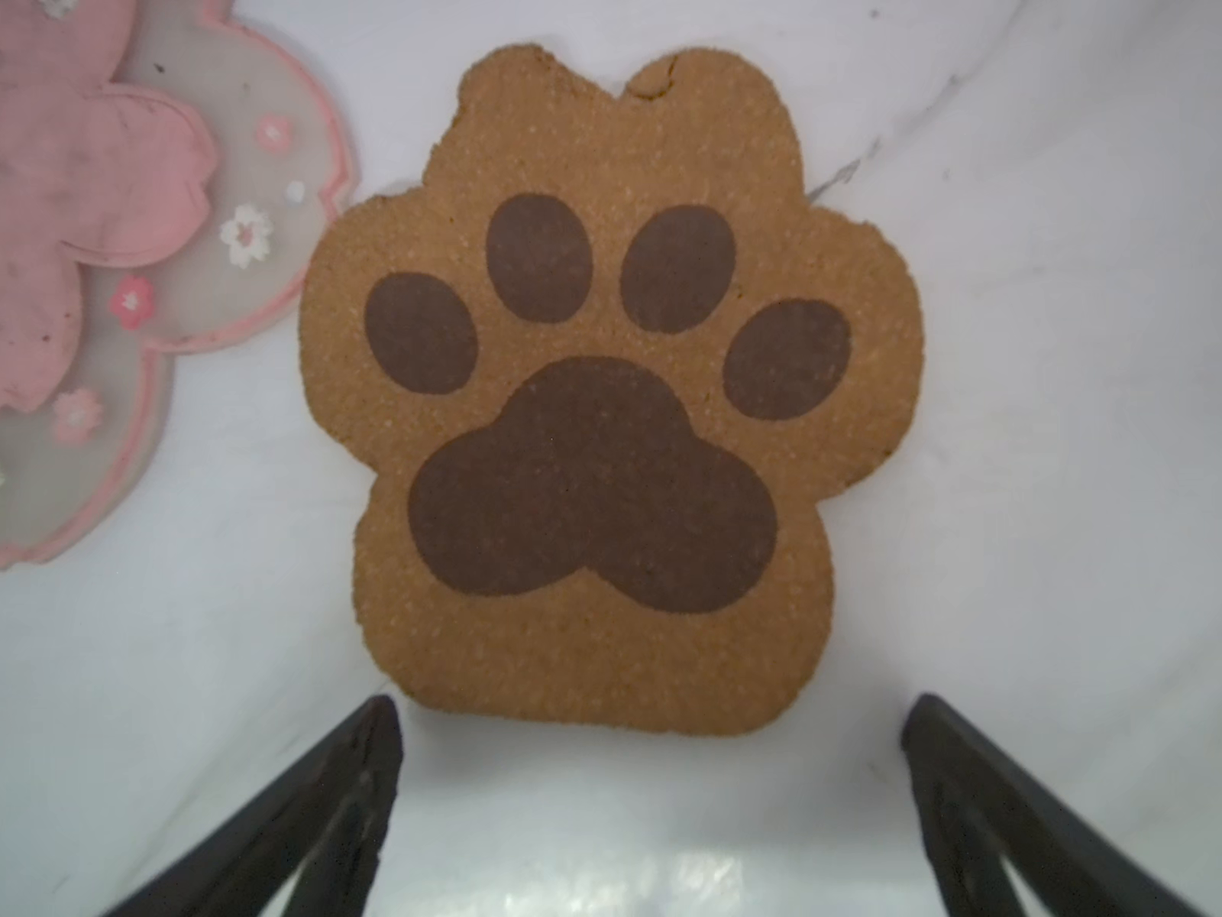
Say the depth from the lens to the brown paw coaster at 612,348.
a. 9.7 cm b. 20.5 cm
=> a.
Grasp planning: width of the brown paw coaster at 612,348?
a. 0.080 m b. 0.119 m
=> b.
